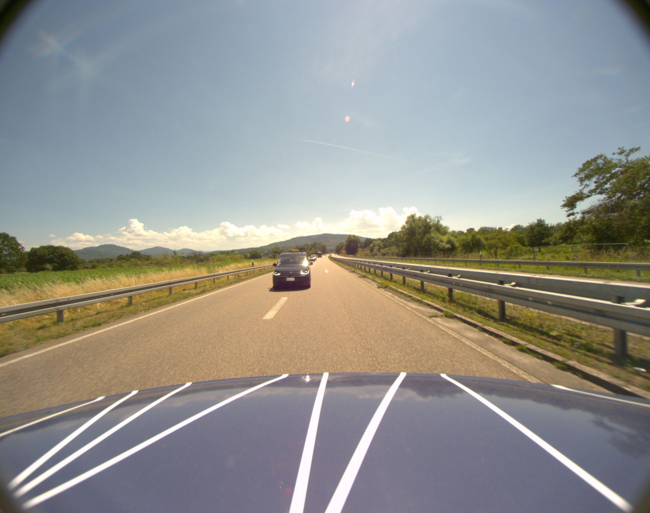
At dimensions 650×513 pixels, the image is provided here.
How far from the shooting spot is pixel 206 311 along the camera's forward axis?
24.2 feet

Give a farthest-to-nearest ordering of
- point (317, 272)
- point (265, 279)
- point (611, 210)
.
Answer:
point (611, 210) > point (317, 272) > point (265, 279)

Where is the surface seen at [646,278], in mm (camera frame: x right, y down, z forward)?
(14231, 880, 10157)

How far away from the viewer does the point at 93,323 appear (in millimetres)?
6019

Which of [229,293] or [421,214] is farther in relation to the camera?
[421,214]

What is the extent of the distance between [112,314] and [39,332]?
1.74 meters

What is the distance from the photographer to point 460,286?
5.92 m

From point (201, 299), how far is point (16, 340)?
5037 millimetres

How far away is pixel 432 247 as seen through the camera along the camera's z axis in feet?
184

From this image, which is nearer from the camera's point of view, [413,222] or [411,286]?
[411,286]

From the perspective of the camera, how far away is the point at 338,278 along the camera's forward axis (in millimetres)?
16073

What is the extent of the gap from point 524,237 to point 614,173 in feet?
157

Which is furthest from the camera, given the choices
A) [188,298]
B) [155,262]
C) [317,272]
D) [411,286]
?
[155,262]

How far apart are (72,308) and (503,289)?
10358 millimetres

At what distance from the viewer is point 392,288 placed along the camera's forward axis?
1018cm

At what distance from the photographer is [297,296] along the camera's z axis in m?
9.34

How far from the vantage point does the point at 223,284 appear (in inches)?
541

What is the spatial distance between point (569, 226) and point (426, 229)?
3058 centimetres

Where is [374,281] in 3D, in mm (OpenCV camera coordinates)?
(2698, 1255, 12787)

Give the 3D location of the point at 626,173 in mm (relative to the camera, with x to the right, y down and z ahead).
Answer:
(32617, -9241, 24788)

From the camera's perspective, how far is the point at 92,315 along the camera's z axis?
22.7ft

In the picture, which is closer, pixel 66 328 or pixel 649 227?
pixel 66 328

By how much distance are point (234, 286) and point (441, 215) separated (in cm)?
5307
